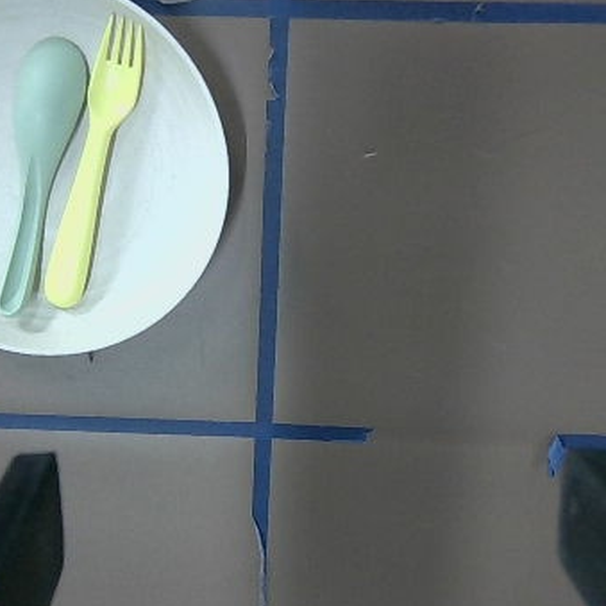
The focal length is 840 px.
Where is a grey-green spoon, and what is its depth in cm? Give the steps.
Position in the image: (34, 147)
Edges: (14, 317), (60, 38)
Apparent size = sqrt((60 - 14)^2 + (317 - 38)^2) = 283 px
Actual size: about 15.2 cm
Distance from the camera = focal length * actual size / apparent size = 840 * 15.2 / 283 = 45.1 cm
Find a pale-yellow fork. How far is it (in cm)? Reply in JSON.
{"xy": [90, 174], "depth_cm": 44.5}
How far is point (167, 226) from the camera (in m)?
0.46
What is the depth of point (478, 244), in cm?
45.6
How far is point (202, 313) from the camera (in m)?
0.48
